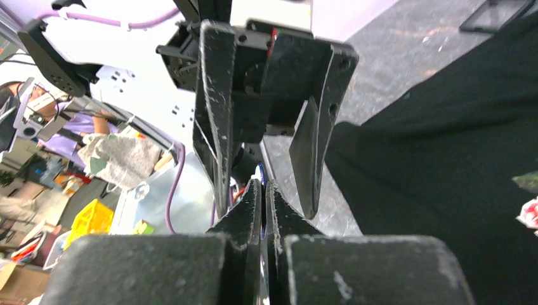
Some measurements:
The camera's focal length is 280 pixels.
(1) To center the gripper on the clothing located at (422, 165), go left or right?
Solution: right
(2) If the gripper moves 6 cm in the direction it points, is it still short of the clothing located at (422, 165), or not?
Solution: yes
